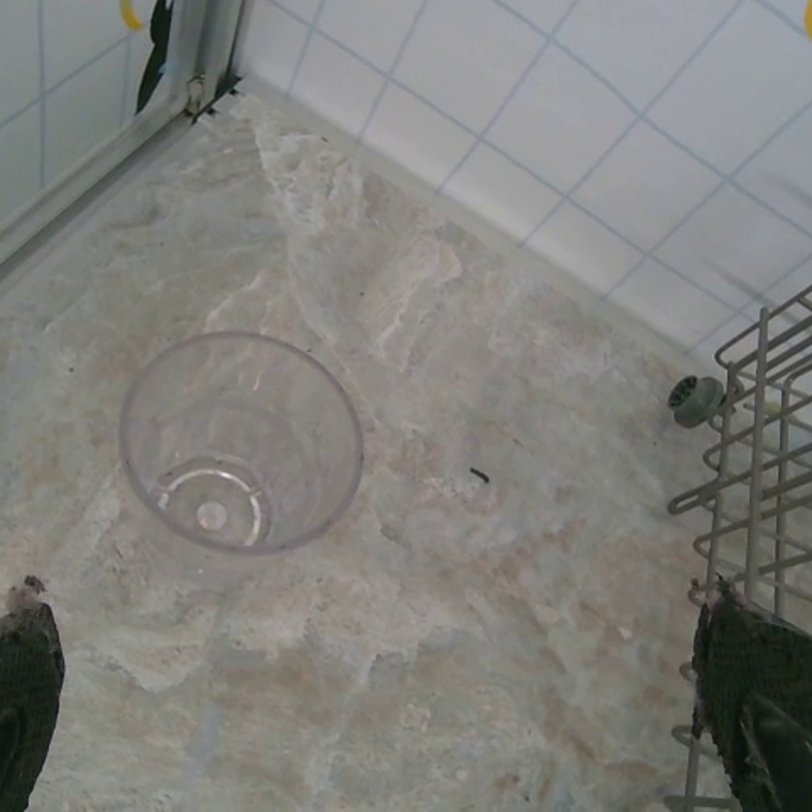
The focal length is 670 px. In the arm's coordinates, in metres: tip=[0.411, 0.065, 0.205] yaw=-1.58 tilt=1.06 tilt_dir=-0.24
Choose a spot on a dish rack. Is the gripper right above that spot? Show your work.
Dish rack: pixel (792, 523)
Going straight down, the gripper lands at: (187, 740)
Offset right in the image ≈ 0.365 m
Offset up in the image ≈ 0.134 m
Image right, in the arm's axes = (cos(yaw), sin(yaw)) = (cos(-1.58), sin(-1.58)) = (-0.009, -1.000)
Image up, in the arm's axes = (-sin(yaw), cos(yaw)) = (1.000, -0.009)
Move = offset right · image right + offset up · image up = 0.365 · (-0.009, -1.000) + 0.134 · (1.000, -0.009) = (0.131, -0.366) m
New position = tip + move = (0.411, 0.065) + (0.131, -0.366) = (0.542, -0.301) m
Length of the move = √(0.131² + (-0.366)²) = 0.389 m
Lined up (within 0.02 m)? 0.389 ≥ 0.02, so no
